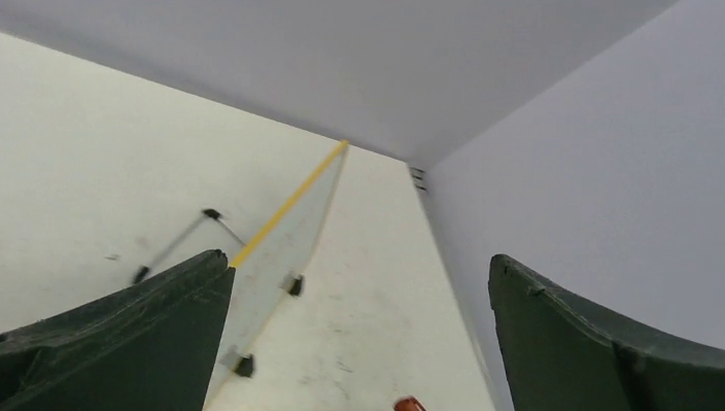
Q1. How far from the camera would you say the spot at (x=57, y=167) is? Roughly is fine.
A1. 497mm

Q2. Camera distance of the spot at (x=478, y=301)? Roughly is fine.
A2. 982mm

Q3. Please report how much more distance separates the camera from the spot at (x=250, y=88) than from the spot at (x=301, y=338). Roughly is fine.
A3. 126mm

Q4. Along the optical axis, what's the offset from the spot at (x=298, y=239) to the spot at (x=700, y=167)? Roughly is fine.
A4. 203mm

Q5. How far is the spot at (x=278, y=345) from where the picture was taken? Roughly is fine.
A5. 579mm

